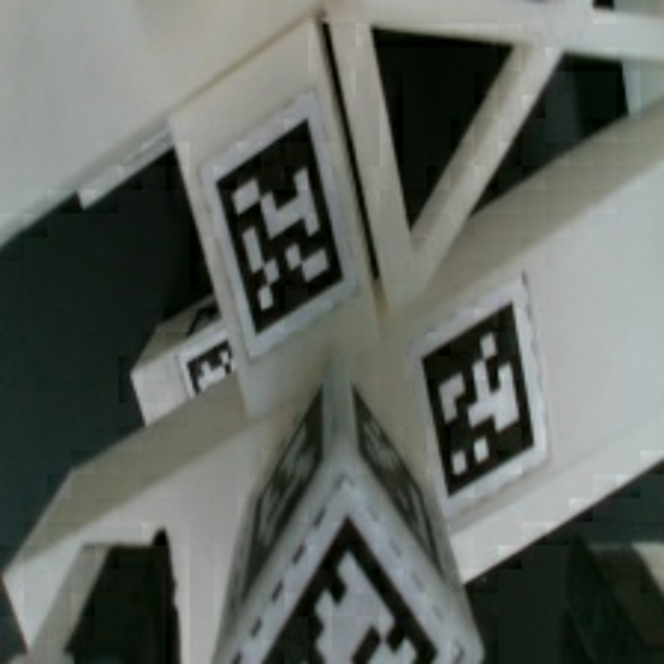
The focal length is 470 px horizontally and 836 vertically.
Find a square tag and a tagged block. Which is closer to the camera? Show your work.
Square tag: pixel (274, 208), depth ≈ 9.7 cm
Tagged block: pixel (342, 555), depth ≈ 7.3 cm
Depths: 7.3 < 9.7
Closer: tagged block
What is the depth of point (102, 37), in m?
0.090
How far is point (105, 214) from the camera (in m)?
0.197
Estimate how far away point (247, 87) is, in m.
0.092
